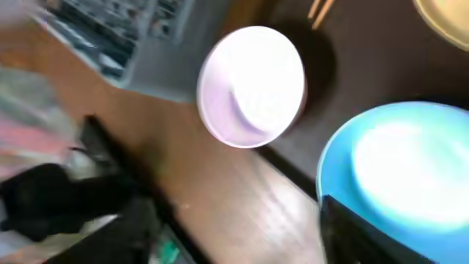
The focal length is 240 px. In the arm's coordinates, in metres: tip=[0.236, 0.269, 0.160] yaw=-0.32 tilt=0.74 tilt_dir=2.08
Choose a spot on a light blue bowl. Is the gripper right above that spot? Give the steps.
Light blue bowl: at (443, 246)
Going straight down, the gripper lands at: (315, 179)
Gap right in the image: about 0.084 m
Gap up in the image: about -0.043 m
Image right, in the arm's axes = (cos(yaw), sin(yaw)) = (cos(-0.32), sin(-0.32)) = (0.949, -0.315)
Image up, in the arm's axes = (-sin(yaw), cos(yaw)) = (0.315, 0.949)
Move = gap right * image right + gap up * image up = 0.084 * (0.949, -0.315) + (-0.043) * (0.315, 0.949) = (0.066, -0.067) m
Target = tip + move = (0.236, 0.269) + (0.066, -0.067) = (0.302, 0.202) m
Distance to move = sqrt(0.066^2 + (-0.067)^2) = 0.094 m
Lined up (within 0.02 m)? 0.094 >= 0.02, so no
